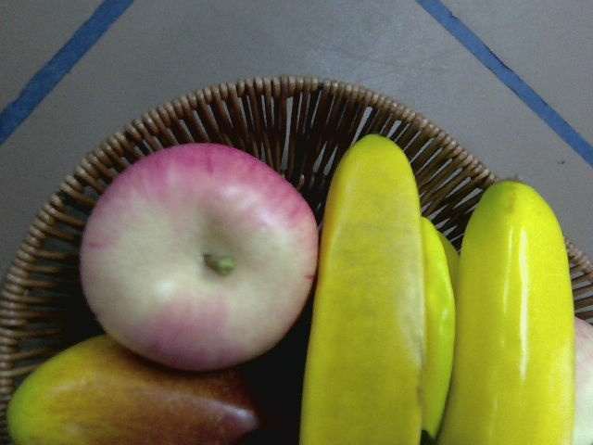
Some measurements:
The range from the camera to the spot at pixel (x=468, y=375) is 13.5cm.
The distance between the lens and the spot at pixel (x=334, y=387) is 12.9cm.
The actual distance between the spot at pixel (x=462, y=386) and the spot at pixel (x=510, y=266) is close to 4.2cm.
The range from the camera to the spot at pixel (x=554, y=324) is 13.4cm.
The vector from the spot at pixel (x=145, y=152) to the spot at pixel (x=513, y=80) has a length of 21.0cm.
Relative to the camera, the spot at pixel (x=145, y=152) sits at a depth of 17.4cm.
